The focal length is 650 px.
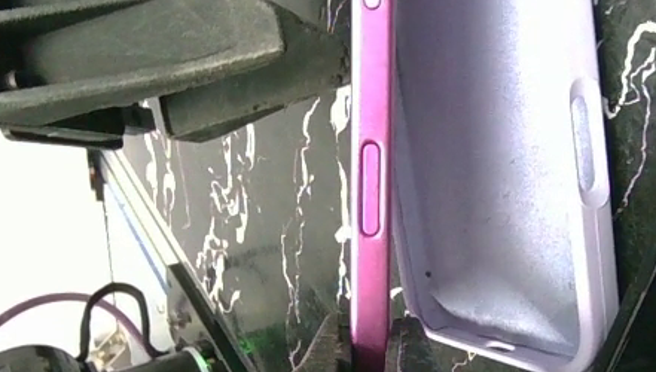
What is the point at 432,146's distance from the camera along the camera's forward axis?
18.2 cm

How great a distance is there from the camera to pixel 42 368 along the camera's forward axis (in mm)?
359

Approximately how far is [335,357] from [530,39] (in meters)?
0.086

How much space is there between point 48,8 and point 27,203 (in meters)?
0.506

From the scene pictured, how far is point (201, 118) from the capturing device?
236mm

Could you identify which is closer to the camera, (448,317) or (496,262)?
(496,262)

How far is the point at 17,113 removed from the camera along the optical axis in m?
0.181

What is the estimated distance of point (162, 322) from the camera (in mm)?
521

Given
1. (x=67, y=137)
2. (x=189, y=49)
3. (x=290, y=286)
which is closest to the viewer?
(x=189, y=49)

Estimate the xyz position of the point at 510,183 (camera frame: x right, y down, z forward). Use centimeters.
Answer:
(4.5, -0.1, 15.6)

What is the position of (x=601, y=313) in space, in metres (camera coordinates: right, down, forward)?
(0.061, 0.028, 0.135)

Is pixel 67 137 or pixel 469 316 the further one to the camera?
pixel 67 137

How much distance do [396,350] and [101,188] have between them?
23.78 inches

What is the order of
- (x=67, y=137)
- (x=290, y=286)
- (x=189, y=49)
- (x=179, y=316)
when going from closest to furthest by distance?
1. (x=189, y=49)
2. (x=67, y=137)
3. (x=290, y=286)
4. (x=179, y=316)

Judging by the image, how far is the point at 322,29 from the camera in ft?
0.775

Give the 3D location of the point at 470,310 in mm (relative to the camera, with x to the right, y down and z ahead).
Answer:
(40, 35, 177)

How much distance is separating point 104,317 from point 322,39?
37.2cm

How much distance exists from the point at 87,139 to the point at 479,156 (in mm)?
133

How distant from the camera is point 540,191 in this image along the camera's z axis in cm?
14.8

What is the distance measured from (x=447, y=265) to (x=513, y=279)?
0.089ft

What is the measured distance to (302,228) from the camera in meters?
0.279

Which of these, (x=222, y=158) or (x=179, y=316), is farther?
(x=179, y=316)

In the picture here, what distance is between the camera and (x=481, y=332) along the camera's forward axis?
174 millimetres
